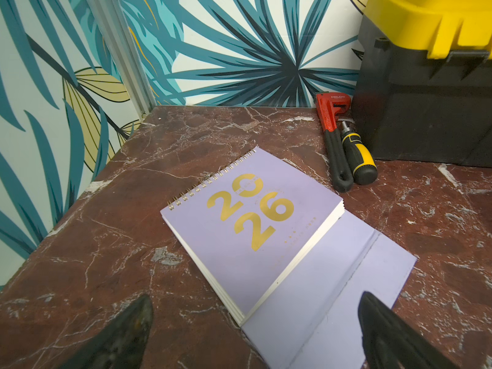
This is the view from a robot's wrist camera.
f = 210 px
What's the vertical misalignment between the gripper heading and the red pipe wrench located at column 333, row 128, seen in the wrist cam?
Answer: Up by 0.6 inches.
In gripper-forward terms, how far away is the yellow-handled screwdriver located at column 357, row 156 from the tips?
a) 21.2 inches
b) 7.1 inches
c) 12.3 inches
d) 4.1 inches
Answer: b) 7.1 inches
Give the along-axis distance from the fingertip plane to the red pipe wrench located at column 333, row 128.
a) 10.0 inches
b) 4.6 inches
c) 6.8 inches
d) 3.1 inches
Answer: a) 10.0 inches
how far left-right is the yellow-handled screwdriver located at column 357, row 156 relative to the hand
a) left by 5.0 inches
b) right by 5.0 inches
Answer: b) right by 5.0 inches
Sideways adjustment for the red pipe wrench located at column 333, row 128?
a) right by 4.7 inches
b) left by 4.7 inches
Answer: a) right by 4.7 inches
